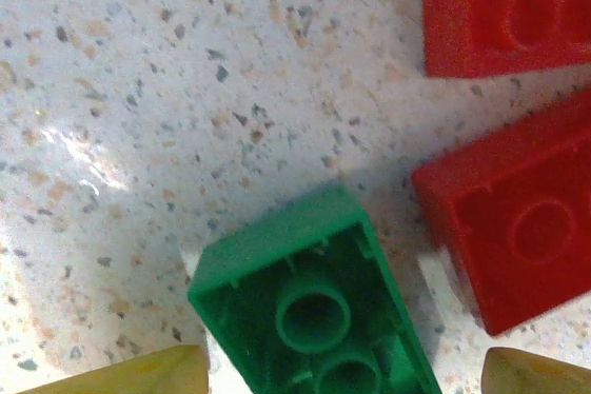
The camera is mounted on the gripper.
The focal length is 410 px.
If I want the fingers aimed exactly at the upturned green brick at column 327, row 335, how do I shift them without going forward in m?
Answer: left 0.003, then up 0.020
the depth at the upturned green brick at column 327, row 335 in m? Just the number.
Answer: 0.075
